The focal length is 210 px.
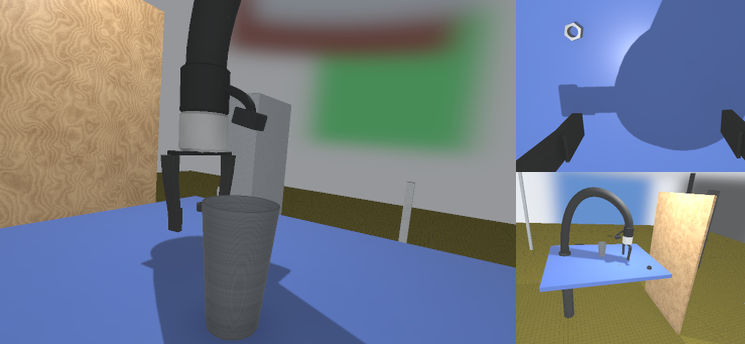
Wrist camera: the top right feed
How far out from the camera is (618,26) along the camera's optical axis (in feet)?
0.58

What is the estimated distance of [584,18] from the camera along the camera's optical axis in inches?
7.05

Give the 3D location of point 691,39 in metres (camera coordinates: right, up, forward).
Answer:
(0.052, 0.040, 0.175)

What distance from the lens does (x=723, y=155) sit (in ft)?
0.66

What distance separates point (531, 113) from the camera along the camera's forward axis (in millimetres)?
207

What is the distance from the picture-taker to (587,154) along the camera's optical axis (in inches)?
8.41

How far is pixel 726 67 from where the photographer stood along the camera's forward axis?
0.587 feet

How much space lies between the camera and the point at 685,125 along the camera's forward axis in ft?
0.65

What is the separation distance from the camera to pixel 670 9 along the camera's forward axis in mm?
171

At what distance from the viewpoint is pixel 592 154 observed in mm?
213
